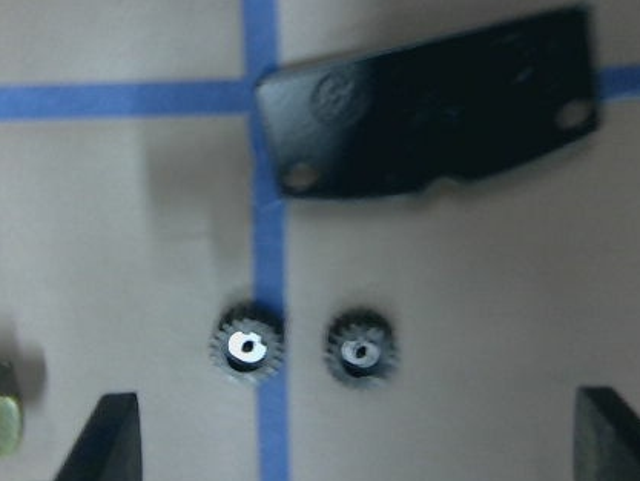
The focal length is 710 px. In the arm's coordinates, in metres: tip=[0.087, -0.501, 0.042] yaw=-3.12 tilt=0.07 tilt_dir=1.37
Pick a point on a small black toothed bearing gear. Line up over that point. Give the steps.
Small black toothed bearing gear: pixel (362, 357)
Where the gripper would land: (343, 308)
Error right in the image ≈ 0.006 m
Error up in the image ≈ -0.013 m
Image right, in the arm's axes = (cos(yaw), sin(yaw)) = (cos(-3.12), sin(-3.12)) = (-1.000, -0.022)
Image up, in the arm's axes = (-sin(yaw), cos(yaw)) = (0.022, -1.000)
Move = error right × image right + error up × image up = 0.006 × (-1.000, -0.022) + (-0.013) × (0.022, -1.000) = (-0.006, 0.013) m
Target = tip + move = (0.087, -0.501) + (-0.006, 0.013) = (0.081, -0.488) m
Distance to move = √((-0.006)² + 0.013²) = 0.014 m
Lined up to begin with (within 0.02 m)? 0.014 < 0.02, so yes
